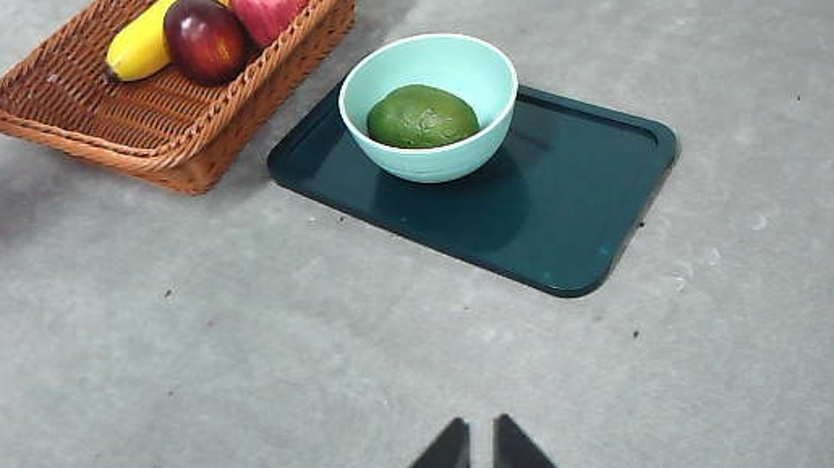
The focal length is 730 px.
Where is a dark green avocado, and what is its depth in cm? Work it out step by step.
Position in the image: (421, 119)
Edge pixels: (366, 116), (476, 116)
Size in pixels = 476 - 366 = 110 px
True size ~ 7.6 cm
Depth = focal length * true size / size in pixels = 730 * 7.6 / 110 = 50.4 cm
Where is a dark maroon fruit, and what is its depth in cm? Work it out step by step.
Position in the image: (204, 34)
Edge pixels: (172, 55), (237, 23)
Size in pixels = sqrt((237 - 172)**2 + (55 - 23)**2) = 72 px
True size ~ 5.6 cm
Depth = focal length * true size / size in pixels = 730 * 5.6 / 72 = 56.8 cm
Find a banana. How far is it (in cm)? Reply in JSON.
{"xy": [140, 47], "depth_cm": 57.7}
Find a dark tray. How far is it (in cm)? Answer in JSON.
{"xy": [570, 195], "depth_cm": 49.5}
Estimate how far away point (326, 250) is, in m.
0.491
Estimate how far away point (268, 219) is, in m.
0.513
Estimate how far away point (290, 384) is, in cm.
42.9
